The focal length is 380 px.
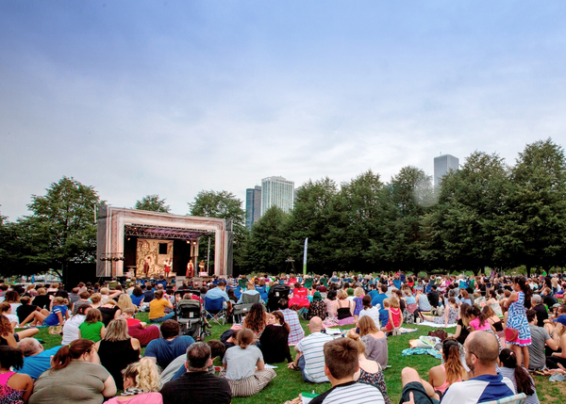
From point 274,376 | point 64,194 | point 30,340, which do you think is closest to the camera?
point 30,340

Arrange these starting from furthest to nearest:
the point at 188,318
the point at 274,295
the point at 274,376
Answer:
the point at 274,295
the point at 188,318
the point at 274,376

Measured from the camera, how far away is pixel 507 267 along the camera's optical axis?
26.5 m

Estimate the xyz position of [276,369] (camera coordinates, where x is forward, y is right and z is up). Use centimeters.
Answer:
(581, -9, -258)

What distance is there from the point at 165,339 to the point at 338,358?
10.9 ft

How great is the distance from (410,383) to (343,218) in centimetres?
3320

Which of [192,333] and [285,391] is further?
[192,333]

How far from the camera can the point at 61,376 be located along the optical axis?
3.28 meters

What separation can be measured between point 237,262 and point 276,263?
5.57m

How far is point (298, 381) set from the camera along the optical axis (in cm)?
523

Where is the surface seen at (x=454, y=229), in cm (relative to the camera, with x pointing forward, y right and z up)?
(2681, 1213, -194)

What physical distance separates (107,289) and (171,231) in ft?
56.0

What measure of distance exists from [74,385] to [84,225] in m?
35.6

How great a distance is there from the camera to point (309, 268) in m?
38.4

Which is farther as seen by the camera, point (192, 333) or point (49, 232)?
point (49, 232)

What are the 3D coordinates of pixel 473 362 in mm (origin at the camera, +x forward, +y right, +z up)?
(2234, 1123, -947)

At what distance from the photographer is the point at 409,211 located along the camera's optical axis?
33.5m

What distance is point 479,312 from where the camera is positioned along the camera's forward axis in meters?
5.80

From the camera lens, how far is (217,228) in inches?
1063

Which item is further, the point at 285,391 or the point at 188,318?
the point at 188,318

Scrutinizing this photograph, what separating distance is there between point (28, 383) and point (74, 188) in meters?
36.6

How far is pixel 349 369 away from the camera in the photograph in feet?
7.32

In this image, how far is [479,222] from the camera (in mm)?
25391
